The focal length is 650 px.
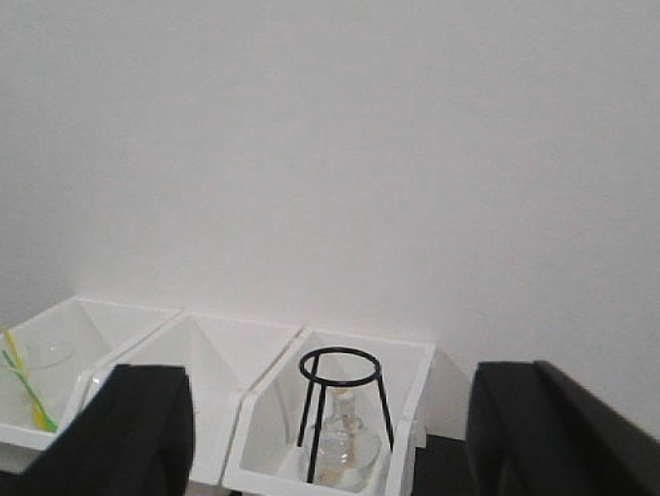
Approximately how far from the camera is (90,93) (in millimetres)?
789

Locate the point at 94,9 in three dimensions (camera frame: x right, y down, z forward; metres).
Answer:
(-0.272, -0.276, 0.760)

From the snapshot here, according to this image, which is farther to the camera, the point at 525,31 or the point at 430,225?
the point at 430,225

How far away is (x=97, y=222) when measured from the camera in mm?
833

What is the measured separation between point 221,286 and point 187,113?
0.695ft

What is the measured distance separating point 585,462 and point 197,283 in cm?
75.5

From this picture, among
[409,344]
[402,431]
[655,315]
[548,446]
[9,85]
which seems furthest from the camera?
[9,85]

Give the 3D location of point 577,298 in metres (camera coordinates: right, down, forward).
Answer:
(0.260, 0.053, 0.697)

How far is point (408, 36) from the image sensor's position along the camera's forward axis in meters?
0.675

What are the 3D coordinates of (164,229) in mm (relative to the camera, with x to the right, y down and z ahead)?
(-203, -23, 809)

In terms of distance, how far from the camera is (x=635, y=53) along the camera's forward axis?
626 millimetres

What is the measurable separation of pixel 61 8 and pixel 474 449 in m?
0.804

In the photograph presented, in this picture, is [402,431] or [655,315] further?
[655,315]

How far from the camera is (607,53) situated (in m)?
0.632

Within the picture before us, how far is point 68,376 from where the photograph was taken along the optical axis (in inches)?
30.88

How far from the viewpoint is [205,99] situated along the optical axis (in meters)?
0.752

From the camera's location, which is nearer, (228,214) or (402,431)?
(402,431)

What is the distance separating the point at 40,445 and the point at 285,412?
0.238 metres

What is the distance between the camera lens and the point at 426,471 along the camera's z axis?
0.708 m

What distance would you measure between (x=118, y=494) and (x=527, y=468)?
52mm

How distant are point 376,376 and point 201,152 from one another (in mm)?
334

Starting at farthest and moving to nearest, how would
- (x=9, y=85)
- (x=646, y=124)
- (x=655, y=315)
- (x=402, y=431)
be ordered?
1. (x=9, y=85)
2. (x=655, y=315)
3. (x=646, y=124)
4. (x=402, y=431)

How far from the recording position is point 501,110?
670 mm
